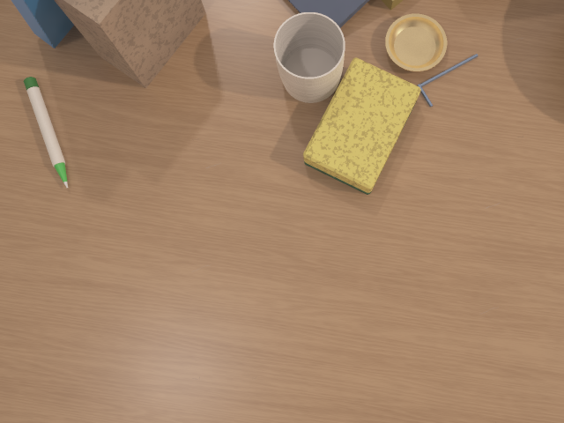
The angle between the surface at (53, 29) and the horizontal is 73 deg.
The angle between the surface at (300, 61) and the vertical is 90 deg.
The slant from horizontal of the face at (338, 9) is 14 deg.
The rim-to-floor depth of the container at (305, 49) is 2 inches.
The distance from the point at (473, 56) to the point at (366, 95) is 4 inches.
